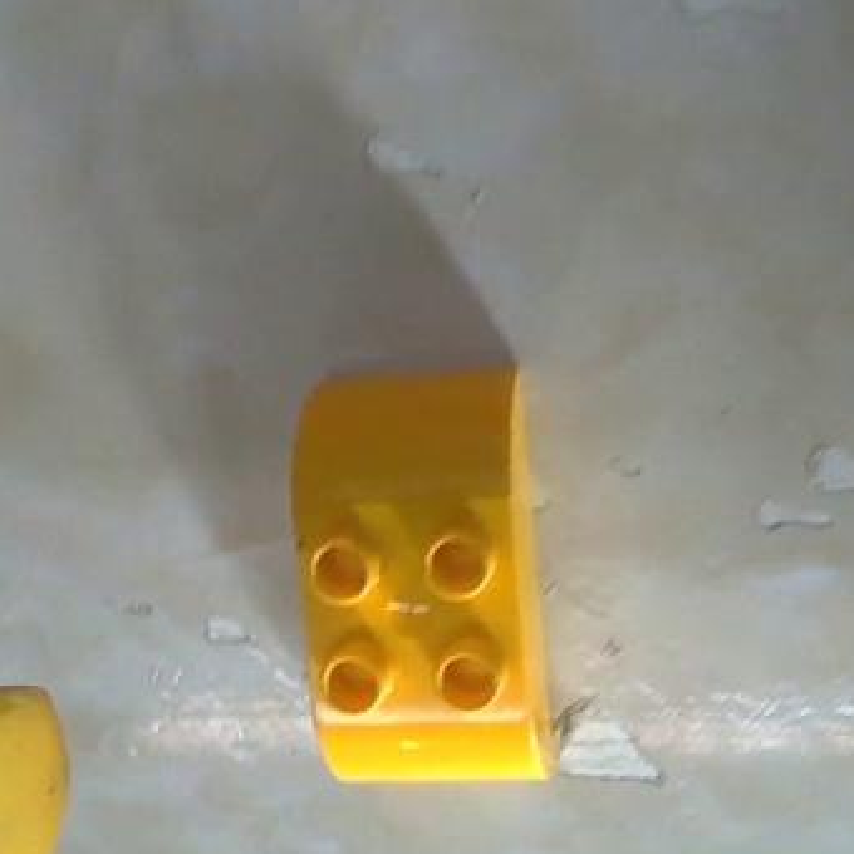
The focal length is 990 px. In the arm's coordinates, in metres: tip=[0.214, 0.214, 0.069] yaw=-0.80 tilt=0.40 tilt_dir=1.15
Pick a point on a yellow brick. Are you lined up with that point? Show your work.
Yellow brick: pixel (410, 481)
Spot straight below the gripper: (584, 561)
Gap right in the picture ~ -0.022 m
Gap up in the picture ~ 0.016 m
Picture right, in the arm's axes = (cos(yaw), sin(yaw)) = (cos(-0.80), sin(-0.80)) = (0.697, -0.717)
Picture up, in the arm's axes = (-sin(yaw), cos(yaw)) = (0.717, 0.697)
Move = gap right * picture right + gap up * picture up = -0.022 * (0.697, -0.717) + 0.016 * (0.717, 0.697) = (-0.004, 0.027) m
Goal = tip + move = (0.214, 0.214) + (-0.004, 0.027) = (0.210, 0.241) m
Length of the move = sqrt((-0.004)**2 + 0.027**2) = 0.027 m
Lined up (within 0.02 m)? 0.027 >= 0.02, so no
